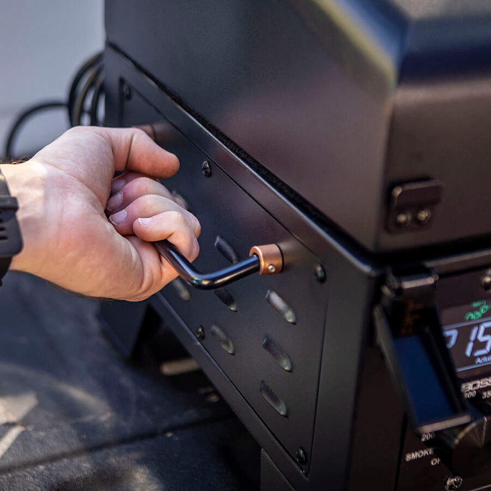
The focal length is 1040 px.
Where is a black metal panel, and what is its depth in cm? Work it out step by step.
Position in the image: (247, 290)
Opposite edges: (133, 88), (307, 467)
Apparent span = sqrt((307 - 133)**2 + (467 - 88)**2) = 417 px
Actual span ~ 32.2 cm
Depth = focal length * actual span / apparent span = 1040 * 32.2 / 417 = 80.3 cm
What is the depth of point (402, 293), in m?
0.64
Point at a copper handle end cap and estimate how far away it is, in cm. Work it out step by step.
Position in the image: (268, 258)
Opposite edges: (257, 245), (280, 271)
Apparent span = sqrt((280 - 257)**2 + (271 - 245)**2) = 35 px
Actual span ~ 2.4 cm
Depth = focal length * actual span / apparent span = 1040 * 2.4 / 35 = 71.3 cm
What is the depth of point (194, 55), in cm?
82.3
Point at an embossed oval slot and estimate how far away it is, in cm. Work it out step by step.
Position in the image: (277, 353)
Opposite edges: (264, 335), (292, 370)
Apparent span = sqrt((292 - 264)**2 + (370 - 335)**2) = 45 px
Actual span ~ 3.4 cm
Depth = focal length * actual span / apparent span = 1040 * 3.4 / 45 = 78.6 cm
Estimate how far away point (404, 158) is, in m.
0.63
